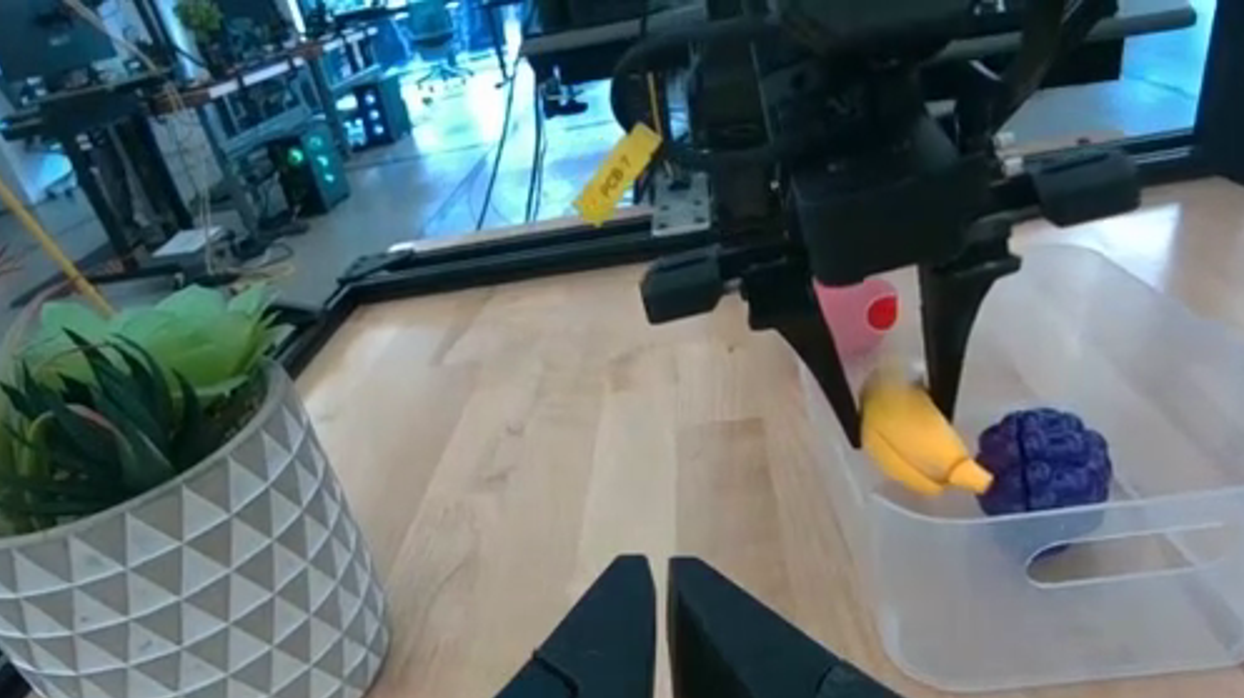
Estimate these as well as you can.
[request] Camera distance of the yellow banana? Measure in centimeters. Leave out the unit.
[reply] 32.3
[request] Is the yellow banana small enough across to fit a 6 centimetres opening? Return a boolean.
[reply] True
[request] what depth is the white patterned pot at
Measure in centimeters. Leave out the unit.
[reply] 27.1
